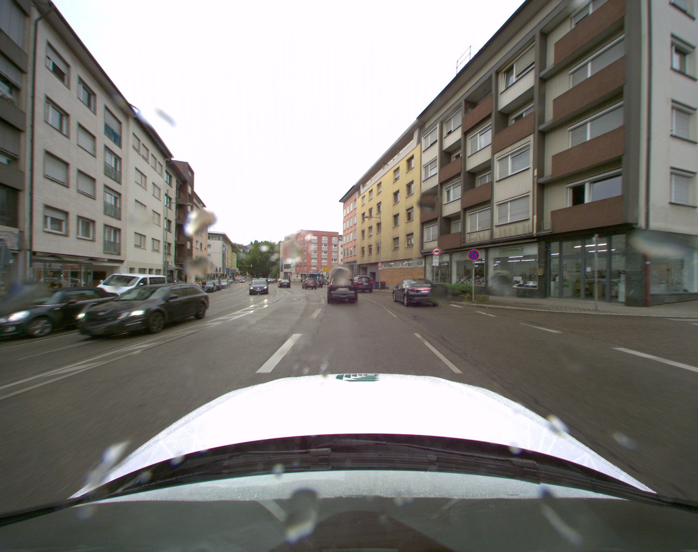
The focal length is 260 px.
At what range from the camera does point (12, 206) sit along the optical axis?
1252 centimetres

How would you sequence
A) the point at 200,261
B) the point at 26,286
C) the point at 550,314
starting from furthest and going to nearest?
the point at 200,261 → the point at 26,286 → the point at 550,314

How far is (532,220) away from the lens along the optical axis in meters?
14.8

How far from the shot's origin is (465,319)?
903 cm

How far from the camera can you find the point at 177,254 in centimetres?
3828

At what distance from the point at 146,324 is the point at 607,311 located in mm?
15586

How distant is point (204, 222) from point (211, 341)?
5855 cm

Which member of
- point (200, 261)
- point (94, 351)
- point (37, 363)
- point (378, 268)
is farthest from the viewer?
point (200, 261)

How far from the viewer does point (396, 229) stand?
102 ft

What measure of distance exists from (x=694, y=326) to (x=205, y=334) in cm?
1324

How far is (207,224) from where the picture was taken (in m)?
58.4

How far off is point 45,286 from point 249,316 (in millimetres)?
13195

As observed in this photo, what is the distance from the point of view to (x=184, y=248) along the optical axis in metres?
38.7

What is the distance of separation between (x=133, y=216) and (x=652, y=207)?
1383 inches

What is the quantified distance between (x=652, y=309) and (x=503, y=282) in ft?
26.3

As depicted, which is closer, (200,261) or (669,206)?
(669,206)

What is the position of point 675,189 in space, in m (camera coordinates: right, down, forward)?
(14.71, -3.82, 11.96)

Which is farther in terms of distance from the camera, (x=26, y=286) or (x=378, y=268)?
(x=378, y=268)

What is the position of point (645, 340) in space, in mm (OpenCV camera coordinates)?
(6422, 1440, 5752)

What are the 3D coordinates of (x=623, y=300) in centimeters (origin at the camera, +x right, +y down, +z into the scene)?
(1193, 115, 1158)

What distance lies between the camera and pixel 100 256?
62.4ft

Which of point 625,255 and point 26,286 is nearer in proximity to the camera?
point 625,255

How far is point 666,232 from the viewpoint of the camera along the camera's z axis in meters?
11.5
